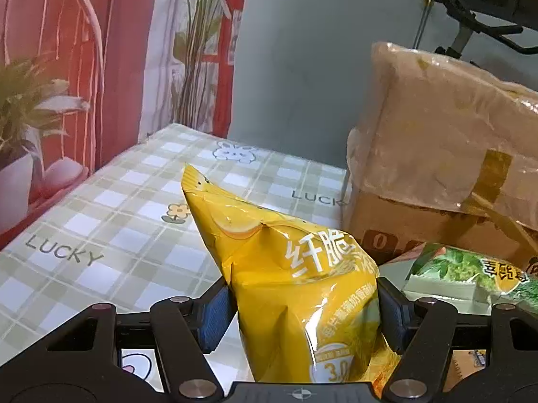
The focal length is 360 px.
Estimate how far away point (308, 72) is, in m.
1.38
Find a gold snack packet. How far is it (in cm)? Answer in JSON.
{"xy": [302, 282], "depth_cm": 11.9}
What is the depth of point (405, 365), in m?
0.07
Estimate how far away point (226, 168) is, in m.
0.52
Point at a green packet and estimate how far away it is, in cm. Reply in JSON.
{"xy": [475, 282], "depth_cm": 20.9}
